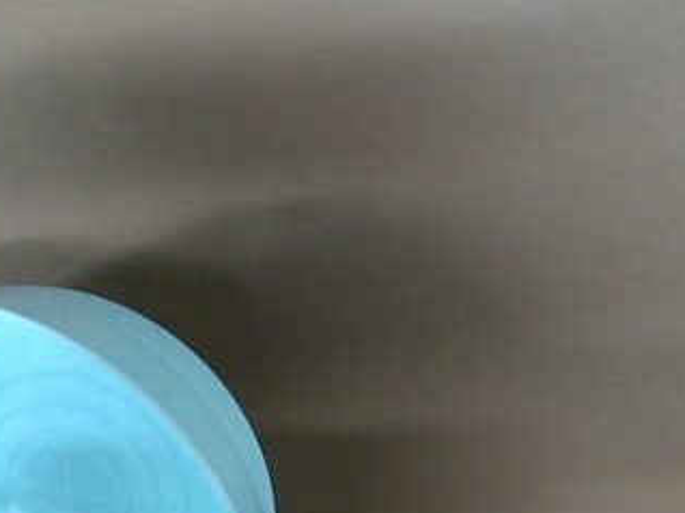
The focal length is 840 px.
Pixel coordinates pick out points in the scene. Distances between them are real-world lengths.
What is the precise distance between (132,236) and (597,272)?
10.5 cm

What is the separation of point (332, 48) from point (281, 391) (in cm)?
8.0

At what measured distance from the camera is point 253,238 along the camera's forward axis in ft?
0.619

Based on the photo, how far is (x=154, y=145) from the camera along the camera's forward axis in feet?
0.602

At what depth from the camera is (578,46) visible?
6.77 inches

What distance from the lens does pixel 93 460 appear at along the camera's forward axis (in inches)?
7.77

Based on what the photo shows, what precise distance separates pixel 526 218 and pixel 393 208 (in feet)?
0.095

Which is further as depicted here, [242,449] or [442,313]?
[442,313]

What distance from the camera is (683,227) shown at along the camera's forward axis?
180 millimetres

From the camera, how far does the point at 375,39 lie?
6.85 inches

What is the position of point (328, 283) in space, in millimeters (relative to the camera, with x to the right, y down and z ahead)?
(-3, 6, 191)

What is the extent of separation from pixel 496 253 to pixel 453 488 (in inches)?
2.33

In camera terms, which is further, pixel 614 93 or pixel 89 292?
pixel 89 292

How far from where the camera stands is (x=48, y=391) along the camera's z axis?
0.194m

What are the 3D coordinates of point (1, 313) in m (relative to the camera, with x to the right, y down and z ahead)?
(-0.058, 0.010, 0.140)

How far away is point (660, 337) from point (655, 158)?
0.040m

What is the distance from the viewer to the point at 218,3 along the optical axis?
0.174m

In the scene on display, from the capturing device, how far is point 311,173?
0.183 meters

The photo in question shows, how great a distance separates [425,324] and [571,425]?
0.042m

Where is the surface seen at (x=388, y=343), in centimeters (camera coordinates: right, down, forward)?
(1.1, 2.0, 19.3)
